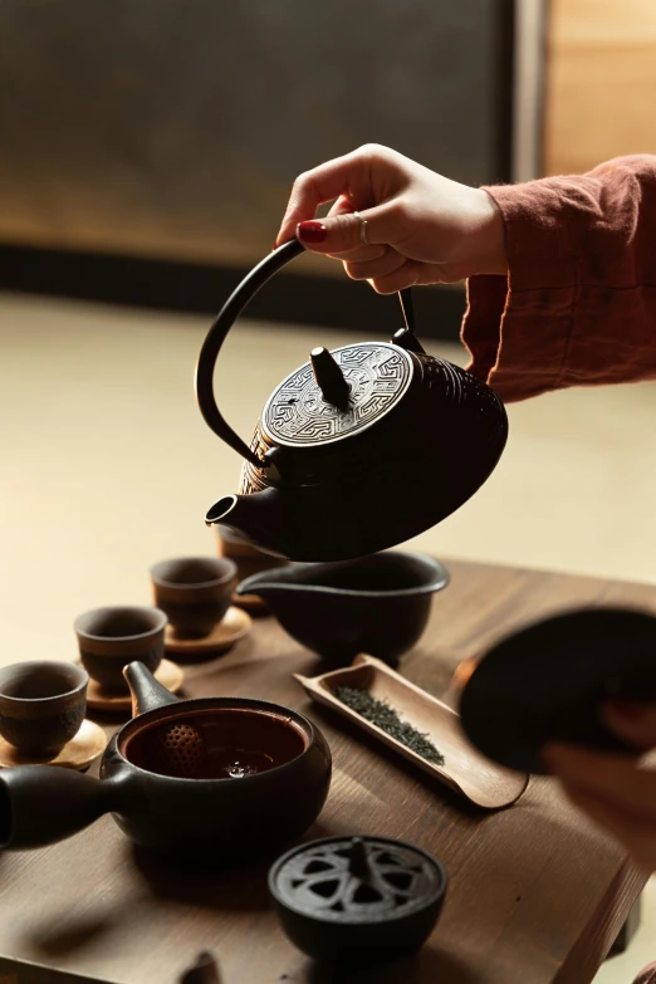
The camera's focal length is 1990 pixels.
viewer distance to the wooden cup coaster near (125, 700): 133.0 centimetres
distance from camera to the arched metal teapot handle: 111.5 centimetres
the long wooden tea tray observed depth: 130.7 centimetres
